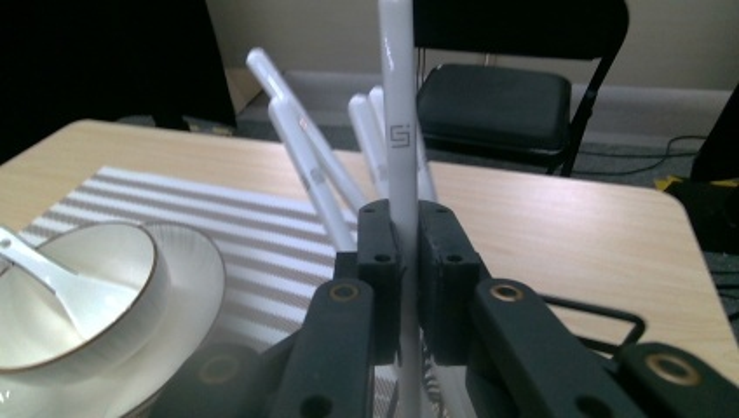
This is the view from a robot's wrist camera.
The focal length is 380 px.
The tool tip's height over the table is 18.1 centimetres.
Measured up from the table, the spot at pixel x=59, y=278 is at 6.1 centimetres.
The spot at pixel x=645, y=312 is 0.0 centimetres above the table.
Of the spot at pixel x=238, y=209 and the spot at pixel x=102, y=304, the spot at pixel x=102, y=304 is higher.
